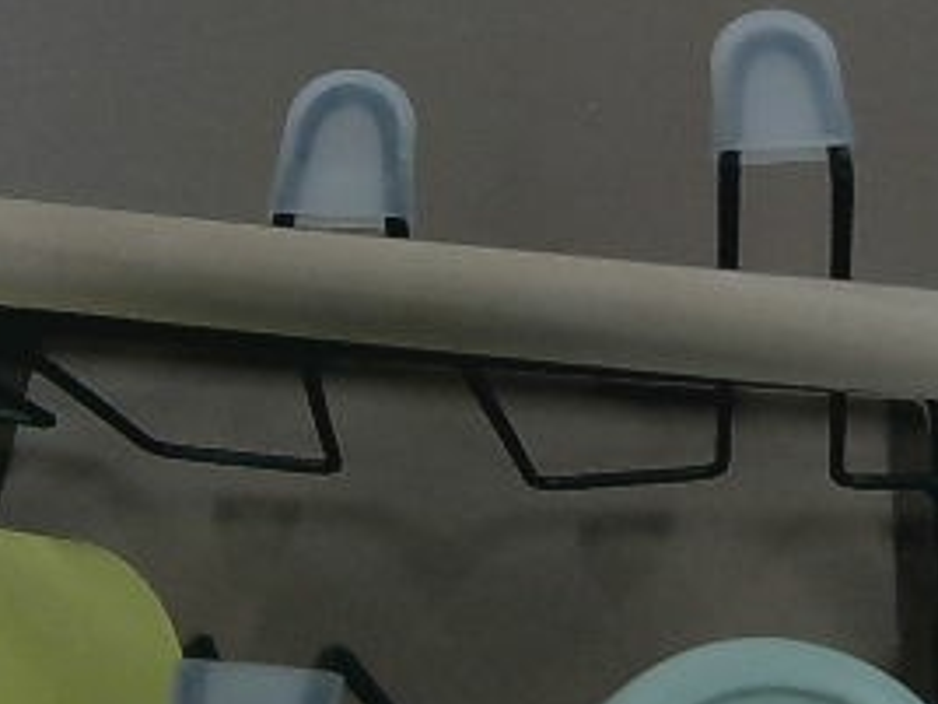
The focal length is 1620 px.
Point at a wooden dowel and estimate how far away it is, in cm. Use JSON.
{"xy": [533, 306], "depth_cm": 20.4}
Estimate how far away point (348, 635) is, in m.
0.360
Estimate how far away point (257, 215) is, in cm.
41.4
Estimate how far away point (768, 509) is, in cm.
37.3
